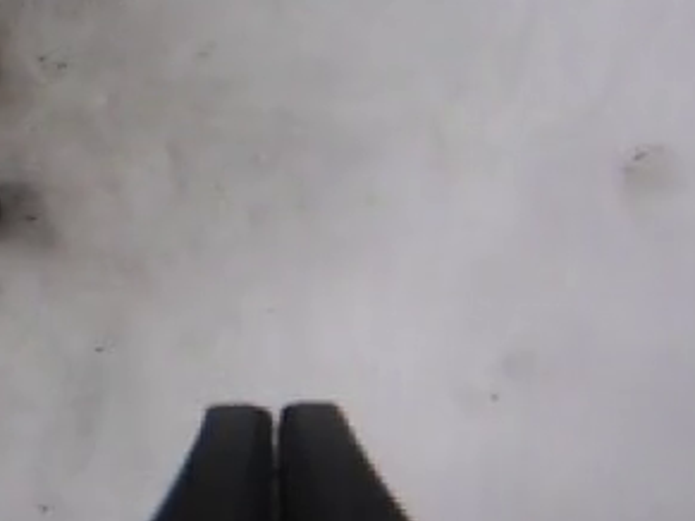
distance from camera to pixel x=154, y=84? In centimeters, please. 34.8
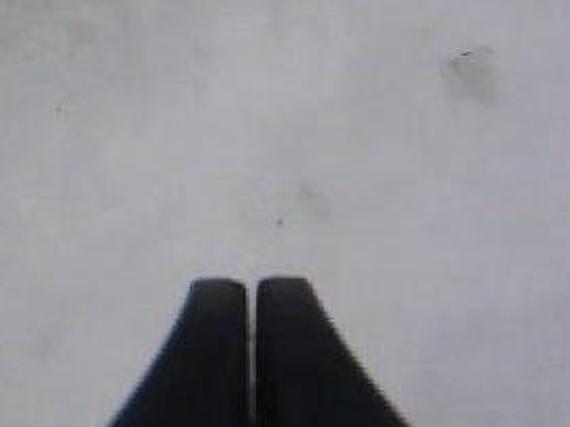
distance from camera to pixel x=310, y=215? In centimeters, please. 24.7
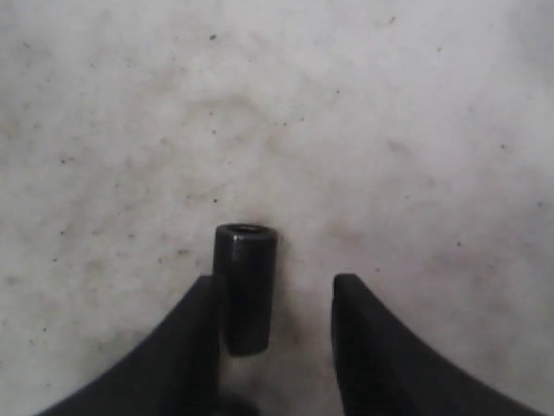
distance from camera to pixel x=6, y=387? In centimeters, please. 14.9
